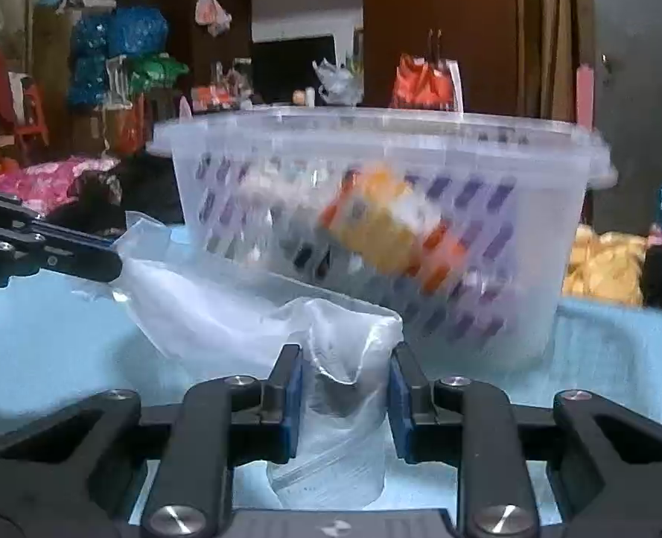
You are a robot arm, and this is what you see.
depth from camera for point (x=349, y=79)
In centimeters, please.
Around 281.7 centimeters
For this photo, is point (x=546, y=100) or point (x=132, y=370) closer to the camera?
Point (x=132, y=370)
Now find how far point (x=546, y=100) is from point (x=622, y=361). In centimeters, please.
Around 249.4 centimeters
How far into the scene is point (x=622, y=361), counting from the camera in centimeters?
Around 30.9 centimeters
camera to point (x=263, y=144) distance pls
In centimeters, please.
Around 29.8 centimeters
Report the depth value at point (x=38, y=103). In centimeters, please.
Around 321.3 centimeters
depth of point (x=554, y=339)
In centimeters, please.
Around 34.2 centimeters
